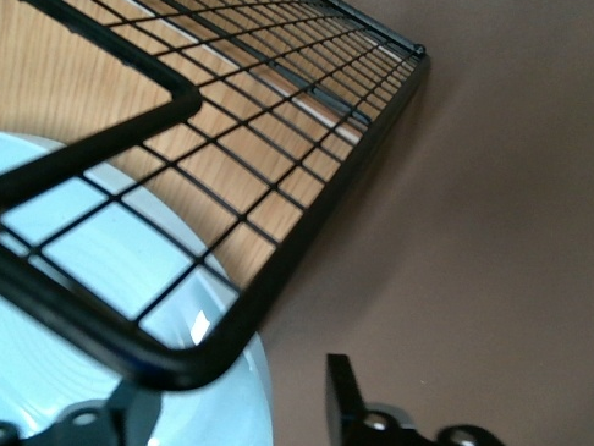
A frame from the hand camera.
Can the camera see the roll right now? No
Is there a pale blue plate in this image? Yes
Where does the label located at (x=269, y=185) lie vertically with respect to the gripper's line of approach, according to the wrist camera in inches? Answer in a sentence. There isn't a label in this view.
